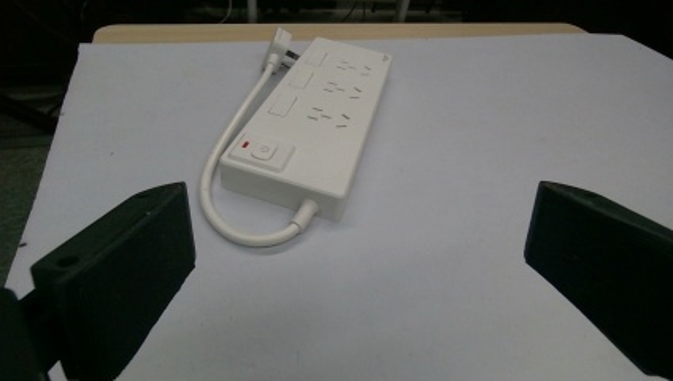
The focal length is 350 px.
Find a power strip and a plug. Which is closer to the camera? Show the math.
Power strip: at (291, 157), depth ≈ 23.3 cm
Plug: at (278, 46), depth ≈ 32.5 cm
Depths: 23.3 < 32.5
Answer: power strip
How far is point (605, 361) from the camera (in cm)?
19.1
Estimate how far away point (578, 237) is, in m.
0.08
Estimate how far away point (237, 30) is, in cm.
44.6
